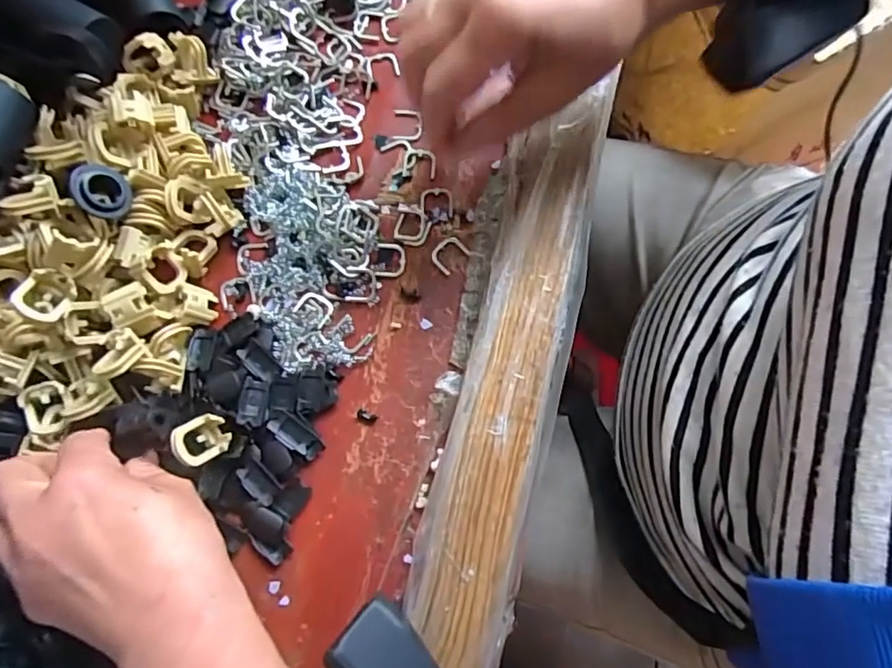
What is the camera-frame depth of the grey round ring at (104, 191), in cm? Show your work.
Edges: (68, 191), (132, 191)
True size across the line of sight: about 3.2 cm
Apparent size = 132 - 68 = 64 px
Focal length: about 560 px
Depth = focal length * true size / apparent size = 560 * 3.2 / 64 = 28.0 cm
